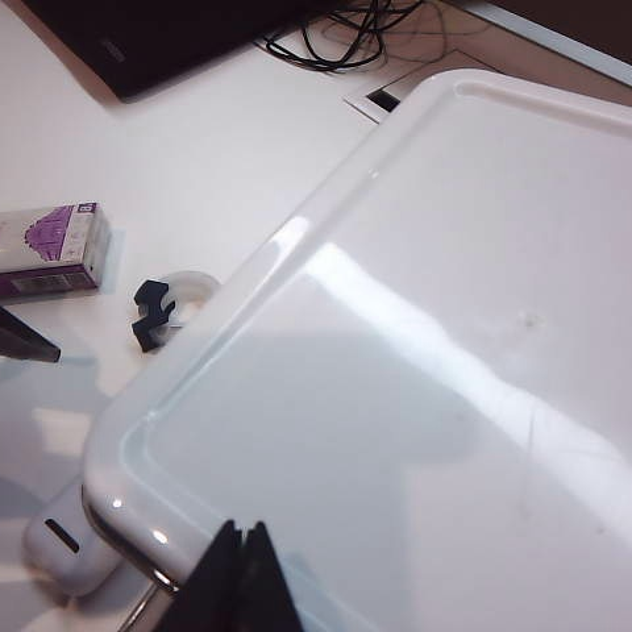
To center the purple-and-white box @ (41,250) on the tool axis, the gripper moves 151 millimetres left and 72 millimetres down.
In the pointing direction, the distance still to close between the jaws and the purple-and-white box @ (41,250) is 257 millimetres.
